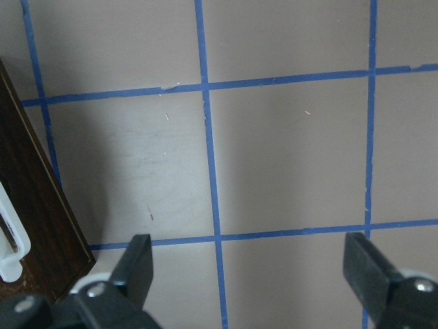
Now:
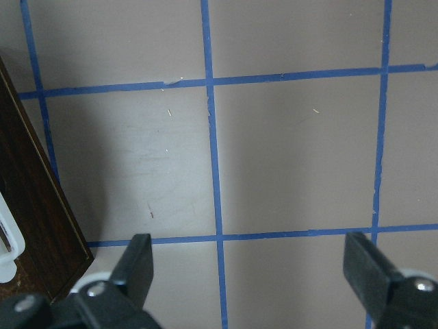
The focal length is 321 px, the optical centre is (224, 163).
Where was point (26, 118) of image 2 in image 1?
[28, 124]
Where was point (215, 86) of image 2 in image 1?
[210, 91]
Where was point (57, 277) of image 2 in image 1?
[61, 278]
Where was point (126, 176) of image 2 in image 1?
[126, 179]
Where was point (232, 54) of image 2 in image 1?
[226, 60]
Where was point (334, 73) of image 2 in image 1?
[324, 76]
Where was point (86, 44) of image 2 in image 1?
[86, 52]
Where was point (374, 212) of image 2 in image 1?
[366, 209]
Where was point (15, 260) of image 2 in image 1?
[20, 261]
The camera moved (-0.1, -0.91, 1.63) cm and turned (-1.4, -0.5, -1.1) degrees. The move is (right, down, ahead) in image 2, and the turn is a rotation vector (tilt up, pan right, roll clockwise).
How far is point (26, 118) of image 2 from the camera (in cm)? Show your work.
Same point in image 1: (28, 124)
Lens distortion: small
Without the rotation = (28, 124) rotated by (1.4, 0.5, 1.1) degrees = (32, 113)
Parallax in x = 32 - 26 = 6 px, too small to triangulate
Depth ~ 44.9 cm
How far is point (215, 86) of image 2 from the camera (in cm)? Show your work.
Same point in image 1: (210, 91)
Lens distortion: small
Without the rotation = (210, 91) rotated by (1.4, 0.5, 1.1) degrees = (214, 83)
Parallax in y = 83 - 86 = -3 px, too small to triangulate
Depth ~ 43.9 cm
